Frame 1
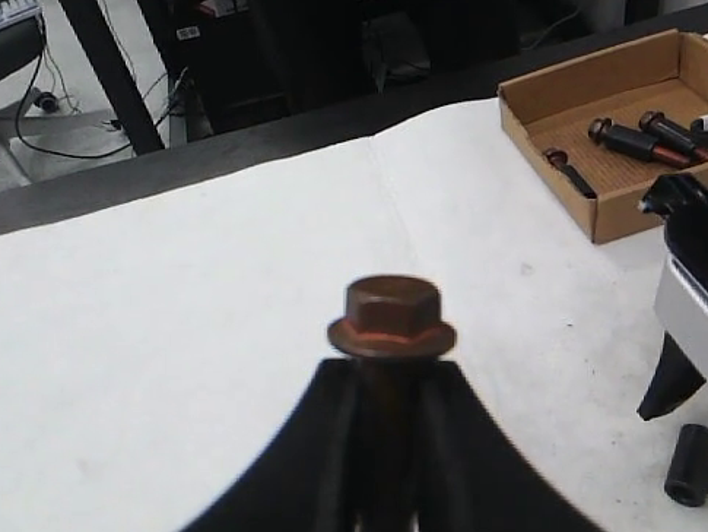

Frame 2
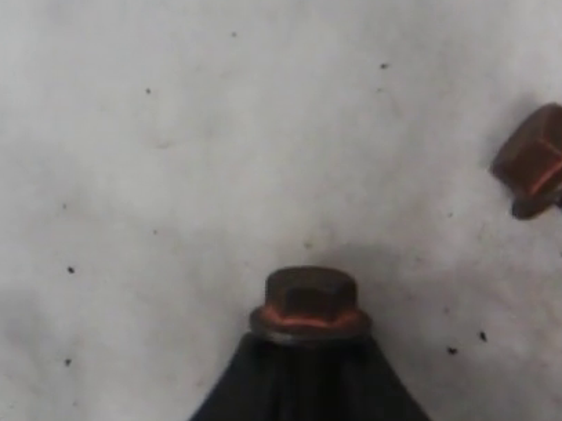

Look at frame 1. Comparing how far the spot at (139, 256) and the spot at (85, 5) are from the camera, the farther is the spot at (85, 5).
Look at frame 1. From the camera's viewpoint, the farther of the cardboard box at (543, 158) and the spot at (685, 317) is the cardboard box at (543, 158).
